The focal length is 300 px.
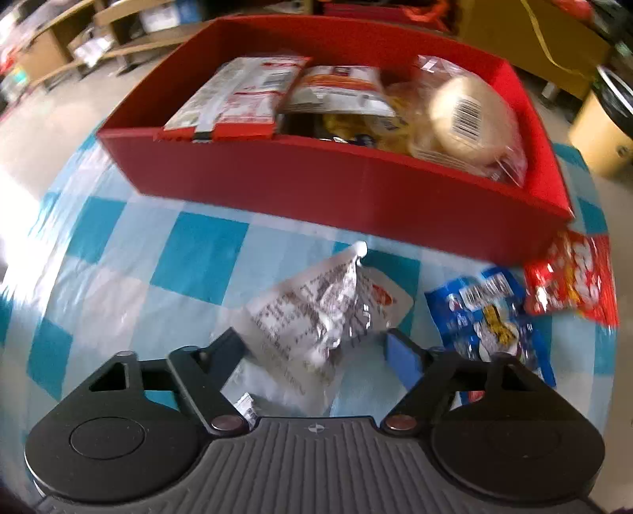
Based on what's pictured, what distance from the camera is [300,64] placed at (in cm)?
17.6

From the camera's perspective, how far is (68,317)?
0.163 m

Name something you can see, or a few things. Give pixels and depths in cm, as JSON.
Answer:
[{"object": "silver-white packet", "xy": [317, 316], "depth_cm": 14.9}, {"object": "checked cloth", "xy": [198, 261], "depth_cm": 17.7}, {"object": "red box", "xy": [336, 182], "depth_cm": 14.1}]

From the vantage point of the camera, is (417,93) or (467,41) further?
(467,41)

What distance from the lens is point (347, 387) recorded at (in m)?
0.150

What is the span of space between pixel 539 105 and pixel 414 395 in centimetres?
107.2

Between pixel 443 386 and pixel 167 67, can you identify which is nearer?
pixel 443 386

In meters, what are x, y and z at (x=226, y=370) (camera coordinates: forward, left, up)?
(0.116, 0.038, -0.044)

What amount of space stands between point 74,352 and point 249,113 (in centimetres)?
19.8

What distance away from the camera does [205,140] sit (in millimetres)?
126

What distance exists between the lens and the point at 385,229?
17.0 centimetres

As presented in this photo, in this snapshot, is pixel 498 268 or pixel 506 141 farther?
pixel 498 268

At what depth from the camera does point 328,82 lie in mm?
161

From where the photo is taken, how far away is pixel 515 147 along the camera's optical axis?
140 mm

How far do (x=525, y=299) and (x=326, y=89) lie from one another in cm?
18.0

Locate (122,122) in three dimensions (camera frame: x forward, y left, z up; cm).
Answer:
(15.0, 13.1, 9.8)

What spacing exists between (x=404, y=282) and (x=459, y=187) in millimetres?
70

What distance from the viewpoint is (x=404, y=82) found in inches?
8.40
